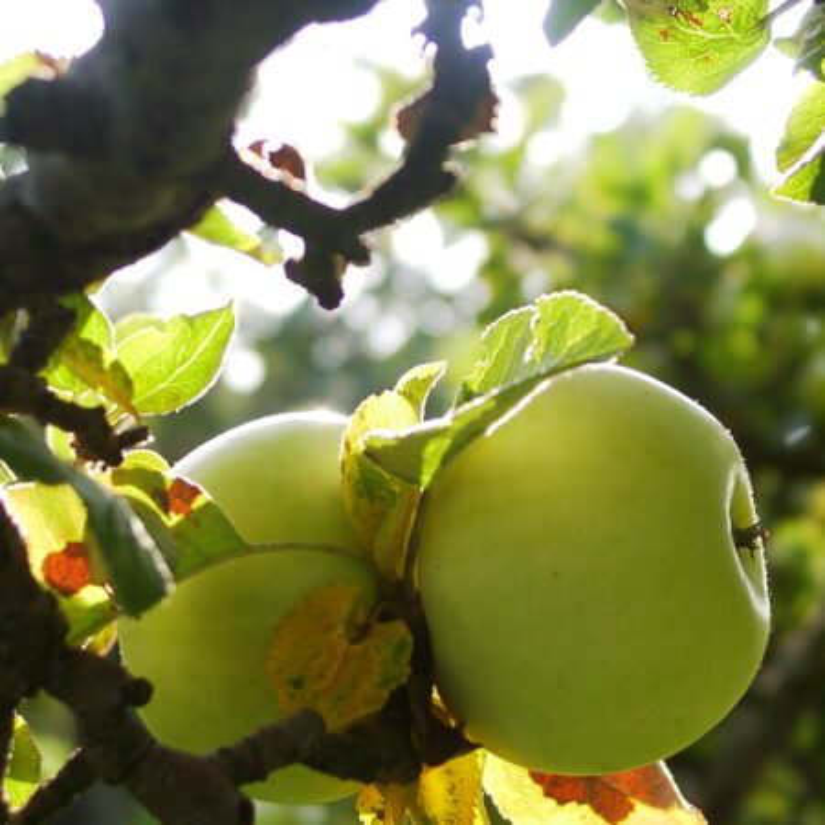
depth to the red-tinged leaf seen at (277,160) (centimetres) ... 38.5
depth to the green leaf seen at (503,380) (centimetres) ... 39.7
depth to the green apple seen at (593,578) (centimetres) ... 38.1
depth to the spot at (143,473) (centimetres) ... 38.7
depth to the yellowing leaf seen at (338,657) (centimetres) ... 39.2
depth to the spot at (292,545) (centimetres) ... 39.9
